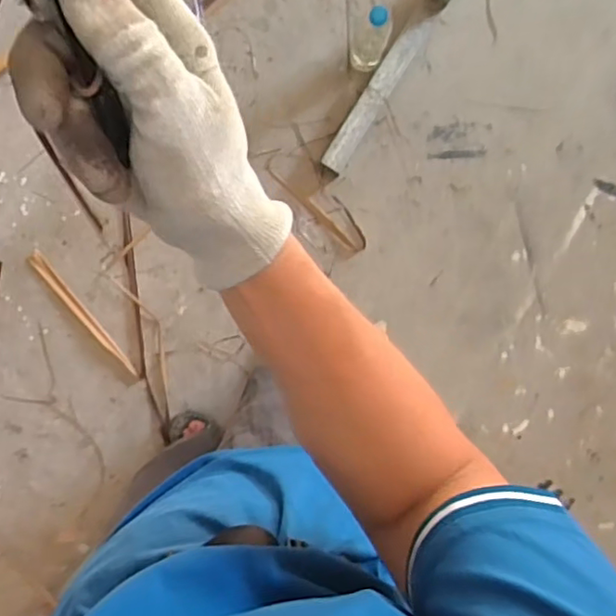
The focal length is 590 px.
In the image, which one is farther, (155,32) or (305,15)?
(305,15)

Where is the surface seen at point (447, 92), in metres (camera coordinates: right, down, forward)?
(0.285, -0.440, 1.211)

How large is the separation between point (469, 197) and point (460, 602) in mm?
1082

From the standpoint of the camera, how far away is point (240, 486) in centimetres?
46.3

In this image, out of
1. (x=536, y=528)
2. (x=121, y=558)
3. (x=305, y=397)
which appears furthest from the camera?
(x=121, y=558)

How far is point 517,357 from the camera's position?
125.0cm

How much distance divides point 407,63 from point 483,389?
686 mm

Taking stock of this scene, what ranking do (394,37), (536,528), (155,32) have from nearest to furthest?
(155,32)
(536,528)
(394,37)

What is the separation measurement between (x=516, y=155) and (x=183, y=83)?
1141mm

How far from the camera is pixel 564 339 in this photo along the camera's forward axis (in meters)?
1.260

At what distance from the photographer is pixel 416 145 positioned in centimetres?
123.3

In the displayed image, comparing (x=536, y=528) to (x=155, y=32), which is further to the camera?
(x=536, y=528)

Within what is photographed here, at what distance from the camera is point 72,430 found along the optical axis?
4.110 ft

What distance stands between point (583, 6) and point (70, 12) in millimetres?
1269

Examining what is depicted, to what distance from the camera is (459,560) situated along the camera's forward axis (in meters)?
0.258

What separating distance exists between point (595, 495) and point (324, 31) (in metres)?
1.107

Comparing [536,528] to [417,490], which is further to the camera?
[417,490]

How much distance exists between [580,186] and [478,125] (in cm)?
24.5

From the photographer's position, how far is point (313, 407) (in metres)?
0.302

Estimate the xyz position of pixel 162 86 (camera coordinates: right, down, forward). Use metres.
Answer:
(-0.051, -0.078, 0.211)

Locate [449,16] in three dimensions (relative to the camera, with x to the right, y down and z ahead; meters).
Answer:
(0.282, -0.582, 1.184)

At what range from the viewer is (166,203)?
23.5 cm

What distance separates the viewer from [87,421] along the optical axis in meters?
1.253
